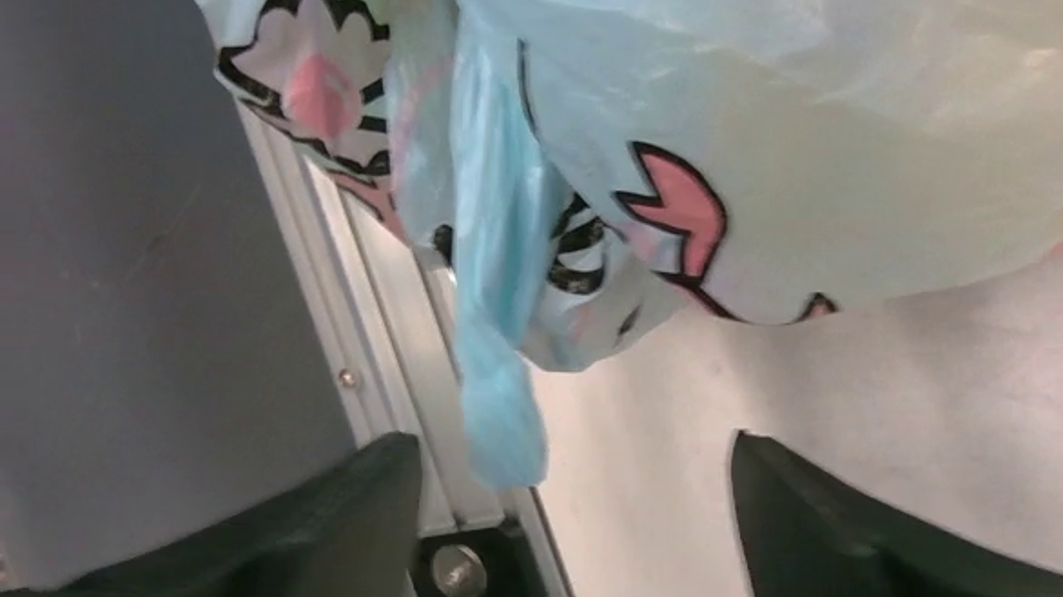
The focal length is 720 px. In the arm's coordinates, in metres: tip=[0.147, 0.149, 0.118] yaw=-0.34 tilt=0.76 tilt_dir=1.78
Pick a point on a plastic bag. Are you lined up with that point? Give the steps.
Plastic bag: at (820, 113)
Spot straight below the gripper: (717, 328)
Gap right in the picture ≈ 0.049 m
Gap up in the picture ≈ 0.062 m
Picture right, in the arm's axes = (cos(yaw), sin(yaw)) = (cos(-0.34), sin(-0.34)) = (0.943, -0.333)
Picture up, in the arm's axes = (-sin(yaw), cos(yaw)) = (0.333, 0.943)
Move = gap right × picture right + gap up × picture up = 0.049 × (0.943, -0.333) + 0.062 × (0.333, 0.943) = (0.067, 0.042) m
New position = tip + move = (0.147, 0.149) + (0.067, 0.042) = (0.214, 0.191) m
Length of the move = √(0.067² + 0.042²) = 0.079 m
Lined up (within 0.02 m)? 0.079 ≥ 0.02, so no
